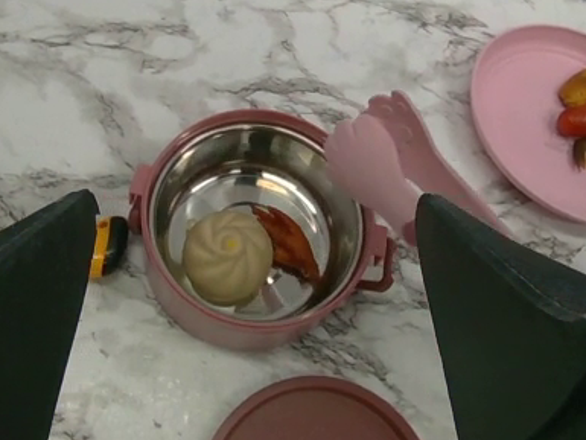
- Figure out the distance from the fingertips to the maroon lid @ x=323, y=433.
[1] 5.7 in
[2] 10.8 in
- [2] 10.8 in
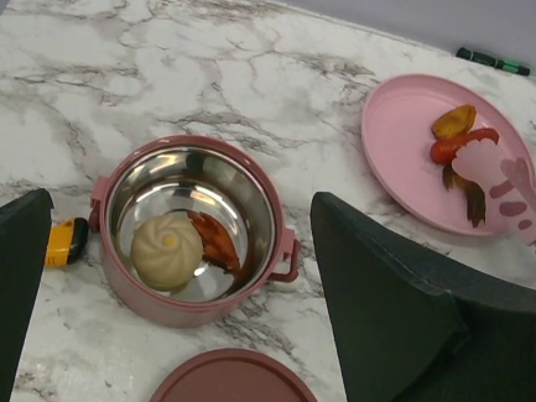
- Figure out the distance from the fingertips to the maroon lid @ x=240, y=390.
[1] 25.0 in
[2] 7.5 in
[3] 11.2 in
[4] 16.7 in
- [3] 11.2 in
